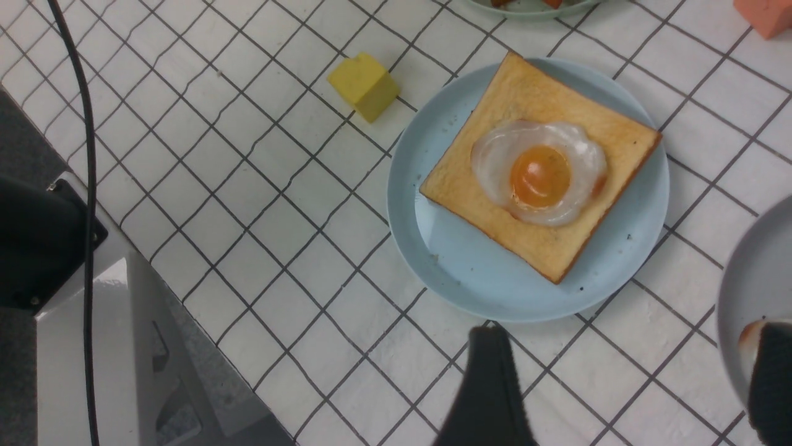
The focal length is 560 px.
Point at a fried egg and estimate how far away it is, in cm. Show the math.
Position in the image: (539, 173)
Edges: (473, 171), (606, 175)
Size in the image = sqrt((606 - 473)^2 + (175 - 171)^2) = 133 px
True size: about 8.6 cm
Depth = focal length * true size / size in the image = 560 * 8.6 / 133 = 36.2 cm
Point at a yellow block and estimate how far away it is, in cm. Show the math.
Position in the image: (364, 85)
Edges: (342, 62), (387, 107)
Size in the image = sqrt((387 - 342)^2 + (107 - 62)^2) = 64 px
True size: about 4.8 cm
Depth = focal length * true size / size in the image = 560 * 4.8 / 64 = 42.0 cm
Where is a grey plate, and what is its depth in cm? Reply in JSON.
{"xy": [760, 259], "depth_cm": 34.0}
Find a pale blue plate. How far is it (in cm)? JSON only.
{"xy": [469, 278], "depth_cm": 39.2}
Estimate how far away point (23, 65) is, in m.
0.591
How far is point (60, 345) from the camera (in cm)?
49.0
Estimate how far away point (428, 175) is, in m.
0.404
